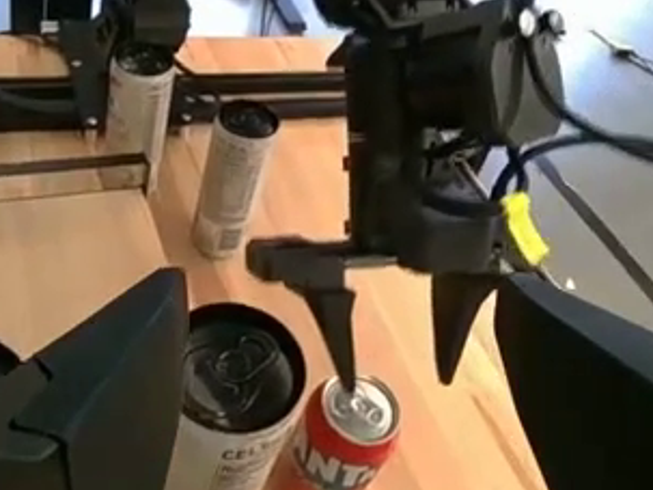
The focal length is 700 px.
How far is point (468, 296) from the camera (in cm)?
43.4
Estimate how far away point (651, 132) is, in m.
2.948
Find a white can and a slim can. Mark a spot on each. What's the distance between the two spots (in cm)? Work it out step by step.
White can: pixel (141, 65), depth ≈ 63.4 cm
Slim can: pixel (246, 121), depth ≈ 60.9 cm
Gap across the image ≈ 11.1 cm
Depth gap = 63.4 - 60.9 = 2.5 cm
Distance = √(gap across the image² + depth gap²) = √(11.1² + 2.5²) = 11.4 cm
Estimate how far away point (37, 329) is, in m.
0.419
